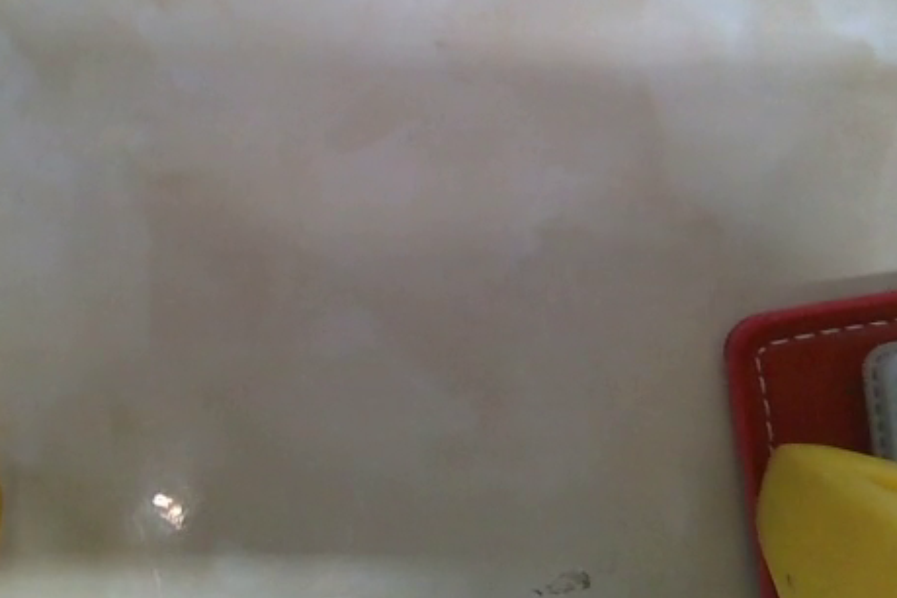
Question: What move in the plane perpendicular to the gripper's axis makes the tool tip face the red card holder at 796,358 head-on (inches)? Use signs: + is right and down.
Answer: 2, 0

Question: Give me the range from the camera to the red card holder at 796,358. [inches]
Answer: 4

